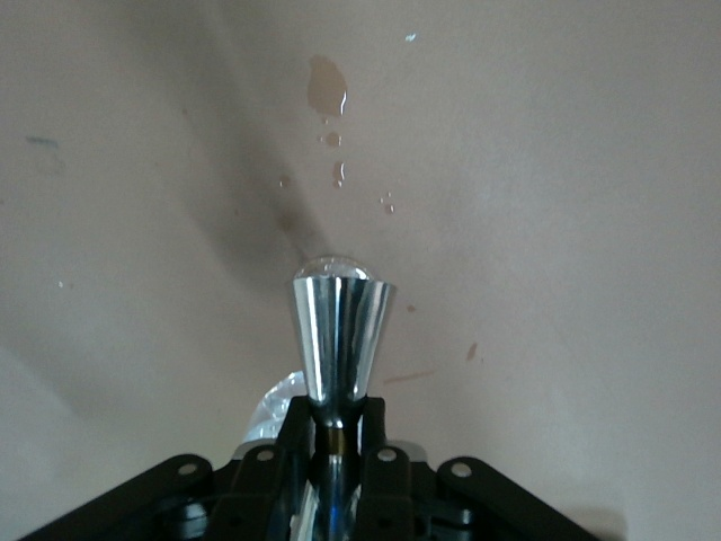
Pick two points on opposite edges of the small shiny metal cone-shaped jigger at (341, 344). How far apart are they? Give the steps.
True size ≈ 2.7 cm
Endpoints: (297, 332), (374, 353)
Size in pixels = √((374 − 297)² + (353 − 332)²) = 80 px
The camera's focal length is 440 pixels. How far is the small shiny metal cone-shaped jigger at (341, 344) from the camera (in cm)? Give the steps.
Distance from the camera = focal length × true size / size in pixels = 440 × 2.7 / 80 = 14.8 cm
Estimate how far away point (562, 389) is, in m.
0.40
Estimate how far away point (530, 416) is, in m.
0.42
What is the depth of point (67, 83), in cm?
26.4
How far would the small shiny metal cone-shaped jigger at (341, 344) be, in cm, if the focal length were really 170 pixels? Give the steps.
Distance from the camera = focal length × true size / size in pixels = 170 × 2.7 / 80 = 5.7 cm
